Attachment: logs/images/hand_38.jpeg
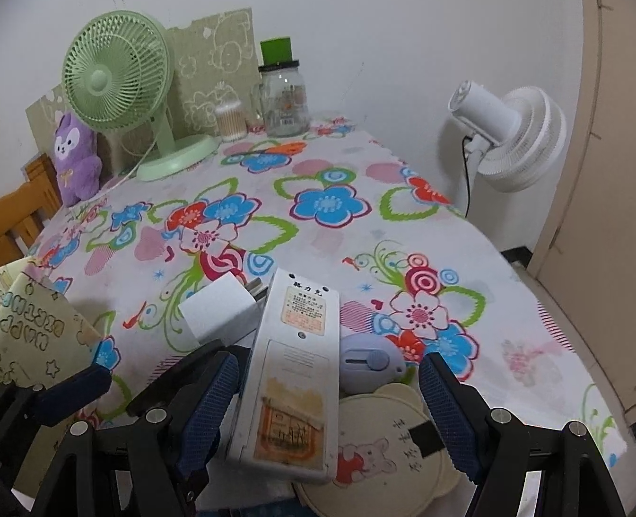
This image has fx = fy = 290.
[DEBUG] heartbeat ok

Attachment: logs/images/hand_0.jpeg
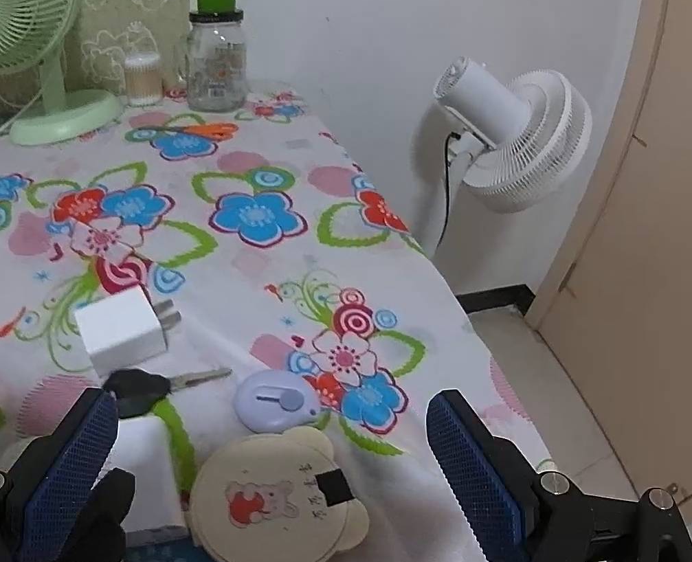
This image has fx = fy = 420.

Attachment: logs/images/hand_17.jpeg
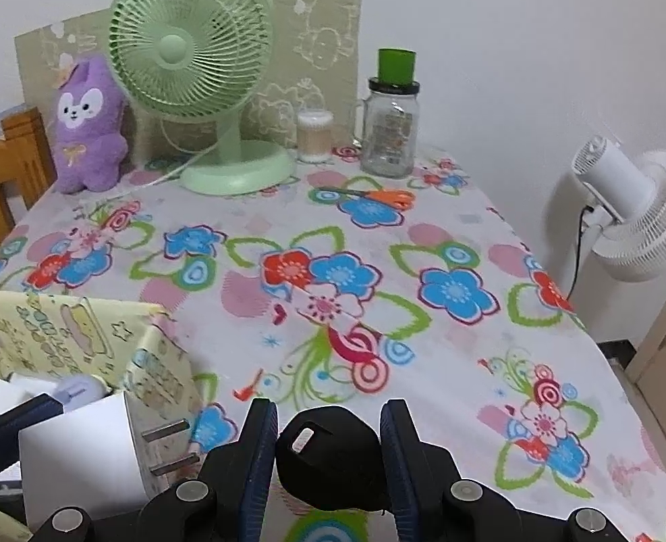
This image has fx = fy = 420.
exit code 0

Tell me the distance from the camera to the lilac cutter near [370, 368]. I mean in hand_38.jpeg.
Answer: about 148 mm
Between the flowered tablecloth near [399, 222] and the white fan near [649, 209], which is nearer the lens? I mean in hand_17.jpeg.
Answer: the flowered tablecloth
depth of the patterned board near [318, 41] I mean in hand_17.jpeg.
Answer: about 594 mm
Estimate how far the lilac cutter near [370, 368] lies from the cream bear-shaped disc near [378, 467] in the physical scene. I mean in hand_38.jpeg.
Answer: about 55 mm
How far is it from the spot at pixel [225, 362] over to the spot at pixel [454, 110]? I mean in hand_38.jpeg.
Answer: about 642 mm
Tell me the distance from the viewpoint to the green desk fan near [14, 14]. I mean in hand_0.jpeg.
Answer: about 273 mm
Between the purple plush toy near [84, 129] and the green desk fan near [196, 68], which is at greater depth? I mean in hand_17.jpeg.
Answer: the purple plush toy
